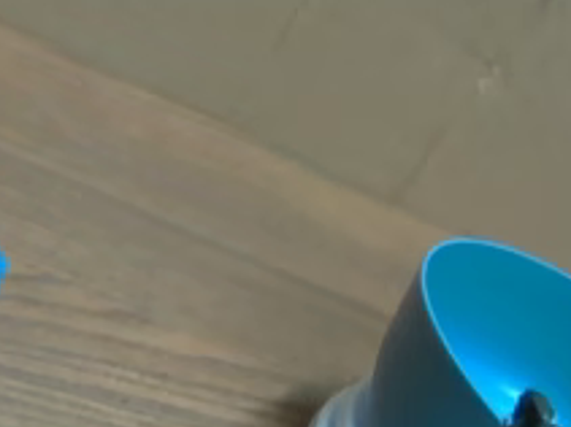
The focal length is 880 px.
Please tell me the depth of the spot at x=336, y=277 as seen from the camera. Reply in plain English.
From the viewpoint of this photo, the spot at x=336, y=277 is 21.7 inches away.
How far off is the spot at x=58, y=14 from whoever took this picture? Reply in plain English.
The depth of the spot at x=58, y=14 is 23.1 inches.
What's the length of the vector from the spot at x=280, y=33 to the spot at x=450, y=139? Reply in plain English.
The vector from the spot at x=280, y=33 to the spot at x=450, y=139 has a length of 6.1 inches.
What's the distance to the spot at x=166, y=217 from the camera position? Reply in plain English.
The distance from the camera to the spot at x=166, y=217 is 19.4 inches.
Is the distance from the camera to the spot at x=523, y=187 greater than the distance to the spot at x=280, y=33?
yes
